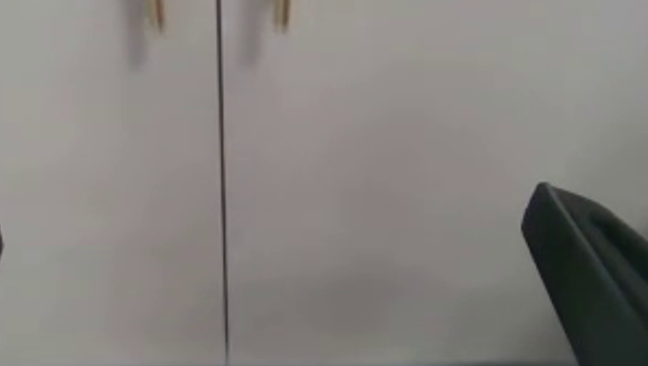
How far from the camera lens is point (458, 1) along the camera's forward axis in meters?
0.494

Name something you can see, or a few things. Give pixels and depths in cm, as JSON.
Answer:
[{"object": "cabinet doors", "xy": [206, 104], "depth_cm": 51.7}]

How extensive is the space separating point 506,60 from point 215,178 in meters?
0.227

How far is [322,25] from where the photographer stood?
0.489 m

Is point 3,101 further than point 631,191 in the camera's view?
No

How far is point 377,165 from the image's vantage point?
586mm

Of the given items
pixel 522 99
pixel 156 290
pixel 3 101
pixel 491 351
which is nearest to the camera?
pixel 3 101

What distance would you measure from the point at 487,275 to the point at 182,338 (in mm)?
301

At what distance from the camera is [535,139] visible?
0.591 meters

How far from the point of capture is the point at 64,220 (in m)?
0.572

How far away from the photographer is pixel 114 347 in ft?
2.304

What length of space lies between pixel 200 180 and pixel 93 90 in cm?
11.6

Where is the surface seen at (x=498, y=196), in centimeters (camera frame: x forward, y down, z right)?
(63.2, 1.2, 14.1)

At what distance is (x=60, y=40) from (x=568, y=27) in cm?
33.8

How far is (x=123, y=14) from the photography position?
456 millimetres

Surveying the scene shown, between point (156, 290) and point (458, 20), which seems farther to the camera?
point (156, 290)

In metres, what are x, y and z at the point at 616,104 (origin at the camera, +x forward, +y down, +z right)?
(0.579, -0.057, 0.212)

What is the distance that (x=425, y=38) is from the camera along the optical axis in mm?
510
